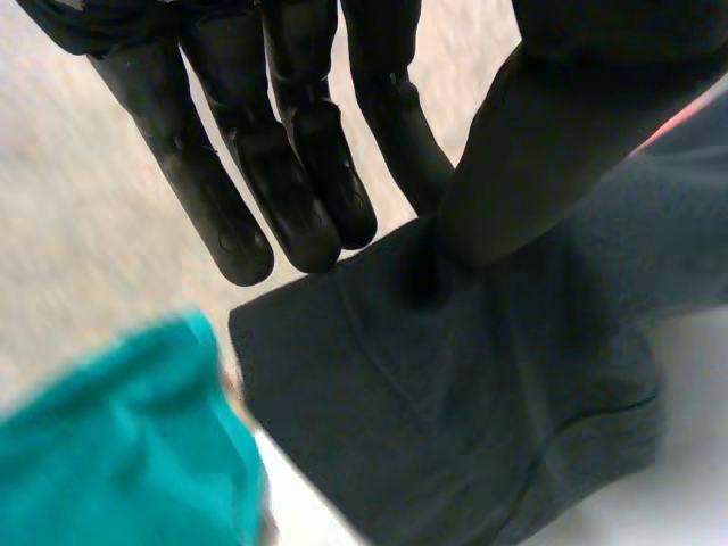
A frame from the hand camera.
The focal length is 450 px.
<question>Please tell me the depth of pixel <135, 143> as seen from the camera.
[A] 244 millimeters
[B] 385 millimeters
[C] 962 millimeters
[D] 609 millimeters</question>
<answer>D</answer>
<question>Tell me how far into the scene pixel <123, 478> sits, measured from the camera.
[A] 296 millimeters
[B] 157 millimeters
[C] 83 millimeters
[D] 44 millimeters</question>
<answer>A</answer>
<question>What's the camera depth reading for pixel <478, 31>?
[A] 1397 millimeters
[B] 798 millimeters</question>
<answer>B</answer>
<question>How far is pixel <69, 274> from me, looking through this camera?
[A] 1591 millimeters
[B] 591 millimeters
[C] 970 millimeters
[D] 2609 millimeters</question>
<answer>B</answer>
